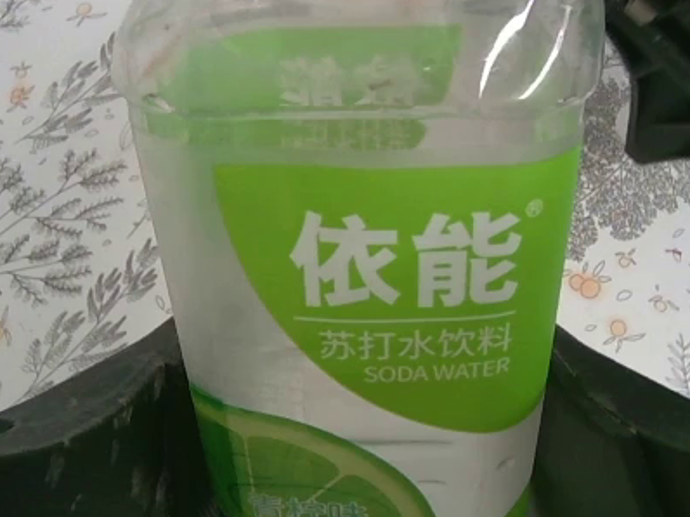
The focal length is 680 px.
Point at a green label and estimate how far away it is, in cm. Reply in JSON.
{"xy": [413, 278], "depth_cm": 7.6}
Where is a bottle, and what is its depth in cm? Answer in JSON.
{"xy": [359, 47], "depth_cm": 6.7}
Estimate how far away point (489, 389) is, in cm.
8.5
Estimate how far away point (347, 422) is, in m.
0.087
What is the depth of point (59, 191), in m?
0.360
